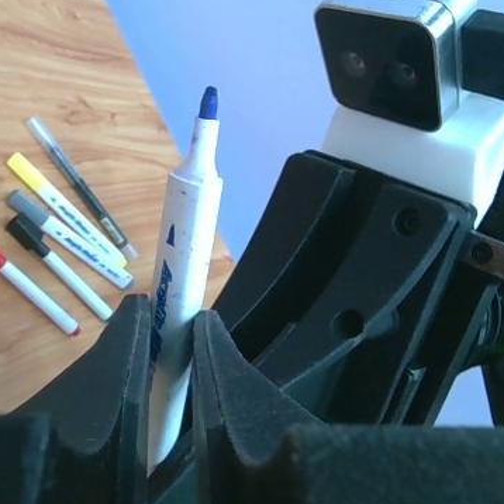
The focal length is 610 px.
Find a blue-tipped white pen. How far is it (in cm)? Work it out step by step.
Position in the image: (196, 183)
Edges: (153, 273), (206, 281)
Apparent size = sqrt((206 - 153)^2 + (281 - 273)^2) = 54 px
True size ≈ 1.2 cm
Depth = focal length * true size / apparent size = 610 * 1.2 / 54 = 13.6 cm
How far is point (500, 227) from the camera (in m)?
0.224
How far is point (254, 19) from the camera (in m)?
0.699
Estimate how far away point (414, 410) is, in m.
0.189
